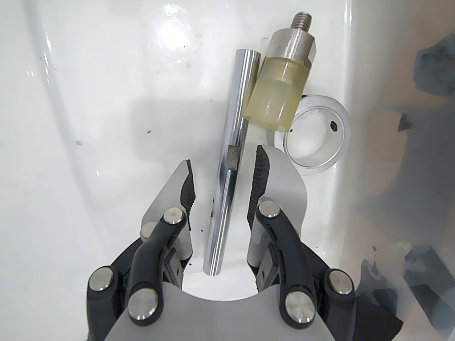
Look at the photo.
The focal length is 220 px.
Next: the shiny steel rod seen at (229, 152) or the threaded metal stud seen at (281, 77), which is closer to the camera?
the threaded metal stud
